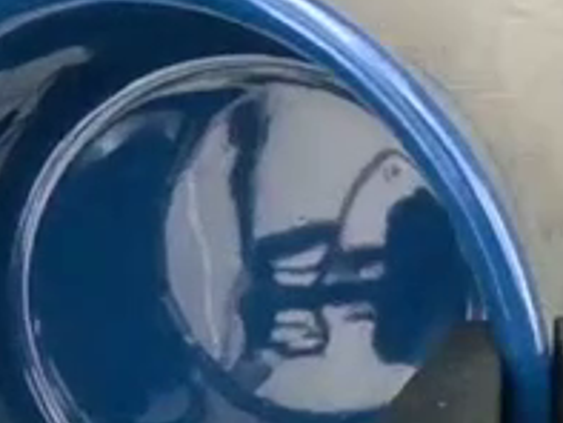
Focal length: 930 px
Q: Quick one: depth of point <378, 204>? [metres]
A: 0.17 metres.
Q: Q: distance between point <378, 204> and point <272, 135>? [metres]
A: 0.02 metres.
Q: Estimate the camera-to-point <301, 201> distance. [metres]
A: 0.17 metres.
